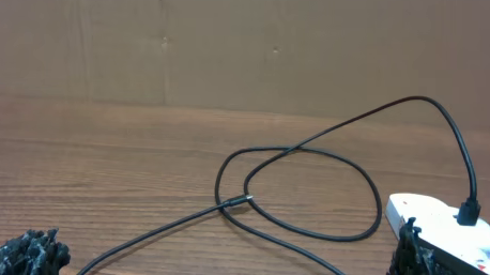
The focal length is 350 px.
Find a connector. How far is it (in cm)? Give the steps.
Position in the image: (469, 211)
Endpoints: (465, 225), (473, 199)
Apparent size = sqrt((473 - 465)**2 + (225 - 199)**2) = 27 px
Actual size ~ 2.3 cm
Distance from the camera = focal length * actual size / apparent size = 350 * 2.3 / 27 = 29.8 cm
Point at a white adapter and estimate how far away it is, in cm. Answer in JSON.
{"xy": [466, 241], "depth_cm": 27.9}
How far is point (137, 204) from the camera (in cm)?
38.9
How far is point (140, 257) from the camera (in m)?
0.321
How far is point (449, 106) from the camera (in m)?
0.600
